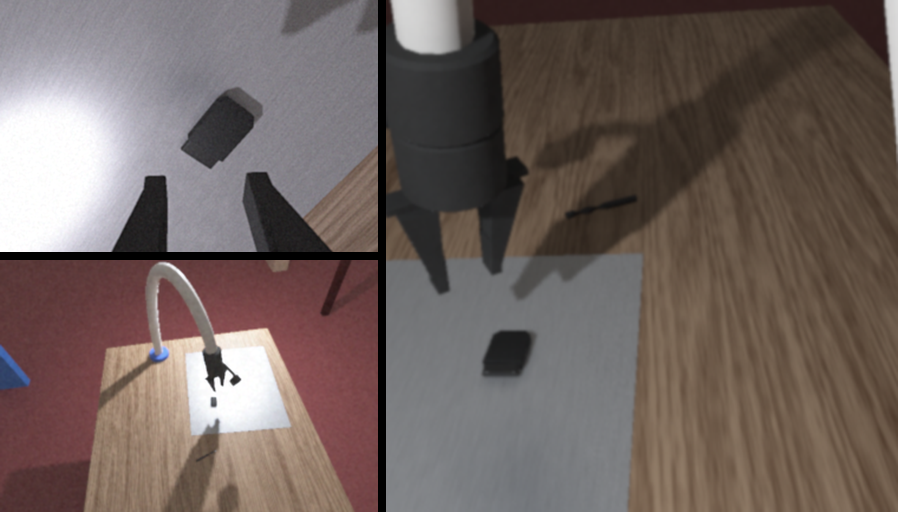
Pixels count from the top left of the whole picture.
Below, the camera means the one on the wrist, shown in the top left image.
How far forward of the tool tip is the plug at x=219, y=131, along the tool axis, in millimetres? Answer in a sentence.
Ignoring sideways offset, the plug at x=219, y=131 is ahead of the fingertips along the approach axis by 66 millimetres.
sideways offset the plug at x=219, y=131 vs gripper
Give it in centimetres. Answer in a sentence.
The off-center distance of the plug at x=219, y=131 from the gripper centerline is 1.7 centimetres to the right.
